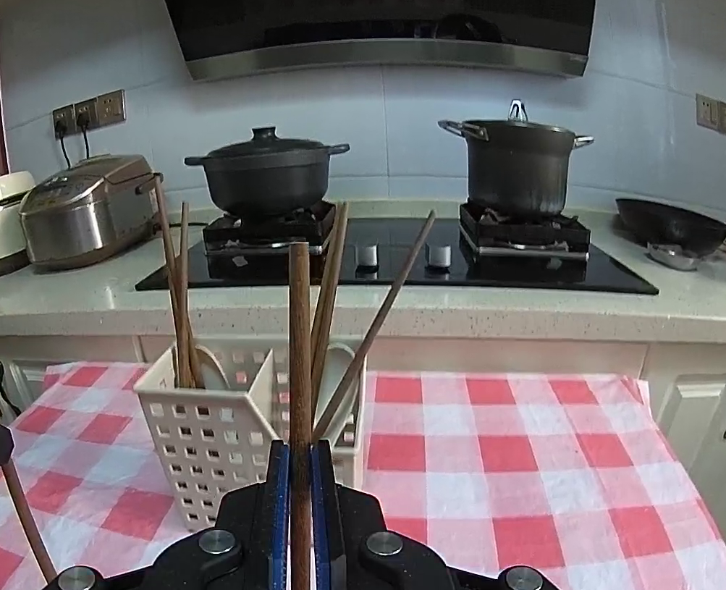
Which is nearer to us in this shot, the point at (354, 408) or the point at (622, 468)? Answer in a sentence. Out of the point at (354, 408) and the point at (622, 468), closest to the camera is the point at (354, 408).
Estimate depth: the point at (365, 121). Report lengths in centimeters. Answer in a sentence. The distance from the camera to the point at (365, 121) is 101 cm.
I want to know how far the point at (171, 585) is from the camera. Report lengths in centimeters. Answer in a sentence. The point at (171, 585) is at a depth of 6 cm.
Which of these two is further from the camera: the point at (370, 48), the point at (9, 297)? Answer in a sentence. For the point at (370, 48) versus the point at (9, 297), the deeper object is the point at (370, 48).
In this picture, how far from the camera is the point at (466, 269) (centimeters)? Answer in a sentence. The photo places the point at (466, 269) at a depth of 65 cm.
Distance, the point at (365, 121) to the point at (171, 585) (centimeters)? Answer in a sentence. The point at (365, 121) and the point at (171, 585) sit about 106 cm from each other.
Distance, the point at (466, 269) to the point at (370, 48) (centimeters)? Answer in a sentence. The segment joining the point at (466, 269) and the point at (370, 48) has a length of 55 cm.
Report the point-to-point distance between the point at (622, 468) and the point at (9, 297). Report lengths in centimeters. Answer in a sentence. The 3D distance between the point at (622, 468) and the point at (9, 297) comes to 98 cm.
